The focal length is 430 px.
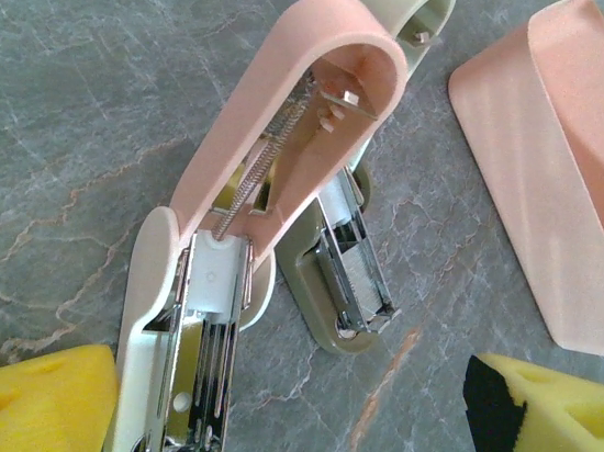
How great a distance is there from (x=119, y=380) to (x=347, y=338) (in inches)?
2.78

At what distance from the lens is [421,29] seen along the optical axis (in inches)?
3.61

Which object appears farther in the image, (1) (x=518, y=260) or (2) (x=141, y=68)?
(1) (x=518, y=260)

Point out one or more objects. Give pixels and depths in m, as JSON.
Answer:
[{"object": "olive stapler", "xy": [347, 283], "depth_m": 0.127}, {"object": "salmon-pink lid", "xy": [548, 173], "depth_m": 0.198}]

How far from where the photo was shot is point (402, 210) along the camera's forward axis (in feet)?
0.590

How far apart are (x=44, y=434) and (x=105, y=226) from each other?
1.99 inches

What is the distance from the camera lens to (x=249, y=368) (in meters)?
0.123

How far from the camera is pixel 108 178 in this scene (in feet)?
0.351

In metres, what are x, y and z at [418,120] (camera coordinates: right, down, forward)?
(0.054, -0.049, 0.200)

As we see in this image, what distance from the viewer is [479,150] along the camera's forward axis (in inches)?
8.63

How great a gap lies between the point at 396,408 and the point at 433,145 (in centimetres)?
11.6

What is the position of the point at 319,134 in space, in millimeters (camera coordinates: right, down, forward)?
(3, -18, 86)

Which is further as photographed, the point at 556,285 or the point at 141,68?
the point at 556,285

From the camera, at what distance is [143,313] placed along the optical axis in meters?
0.090

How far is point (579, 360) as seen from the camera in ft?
0.852

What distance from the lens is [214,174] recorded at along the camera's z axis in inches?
3.13

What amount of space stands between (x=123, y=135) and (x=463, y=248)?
0.157m

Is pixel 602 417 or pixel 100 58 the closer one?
pixel 602 417
